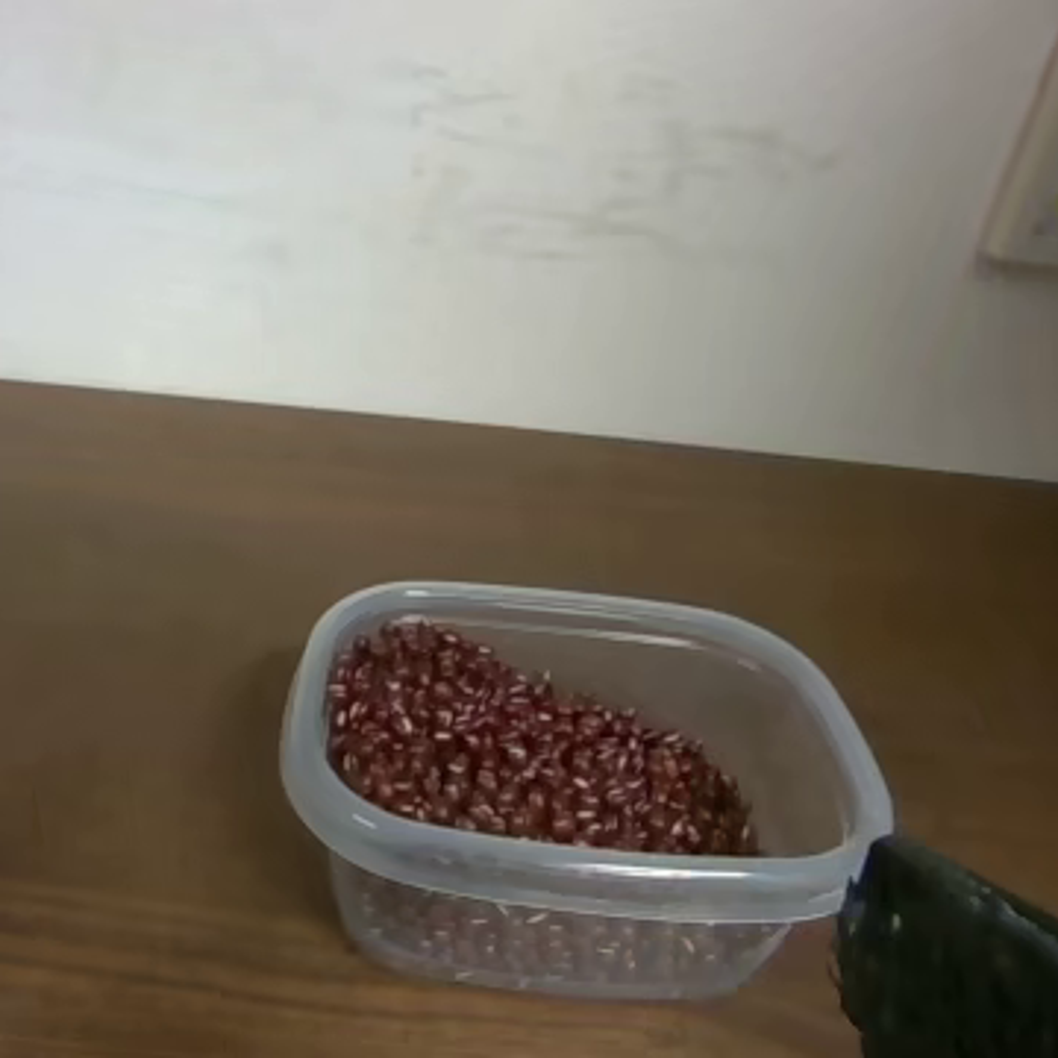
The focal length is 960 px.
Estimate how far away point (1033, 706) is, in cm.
41.1
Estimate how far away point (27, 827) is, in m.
0.31
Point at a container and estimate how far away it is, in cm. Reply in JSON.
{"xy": [477, 909], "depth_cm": 24.4}
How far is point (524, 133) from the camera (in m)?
0.55
